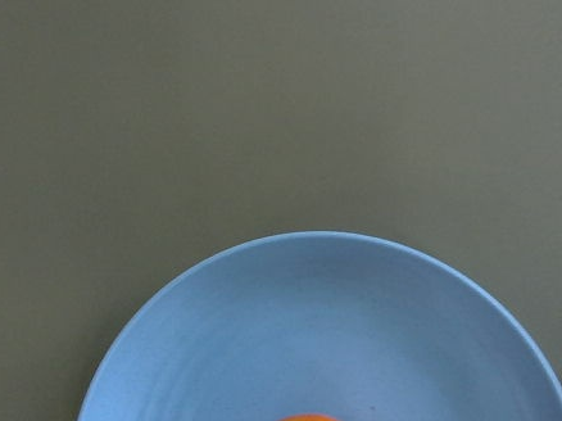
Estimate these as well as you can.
Input: Is the surface at (549, 226) out past 42 cm from the camera?
Output: No.
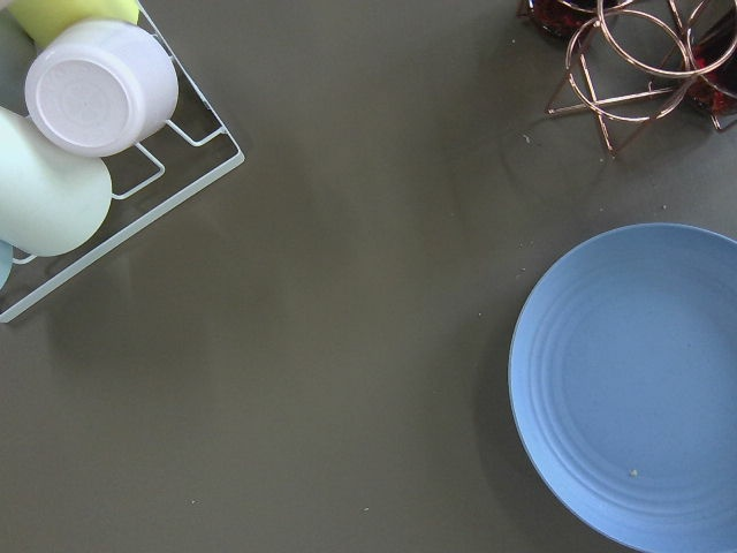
Input: Is the surface at (83, 297) out past 29 cm from the camera?
Output: Yes.
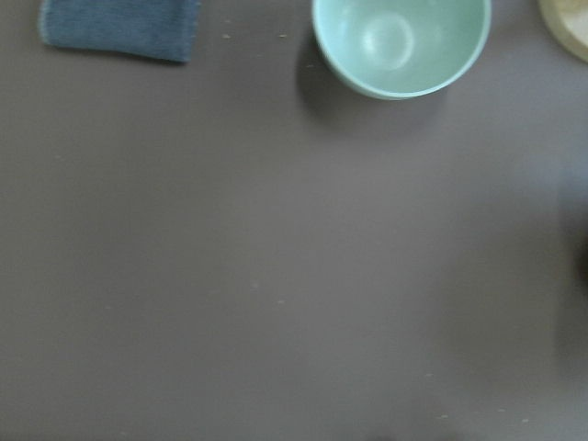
Input: Is the surface at (156, 243) out past 70 cm from the camera?
Output: No.
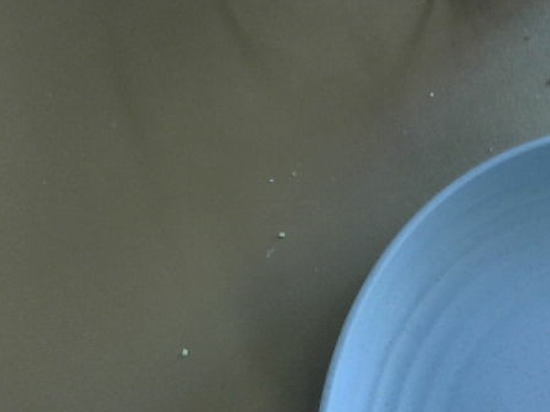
Input: Is the surface at (124, 191) out past 37 cm from the camera?
Output: No.
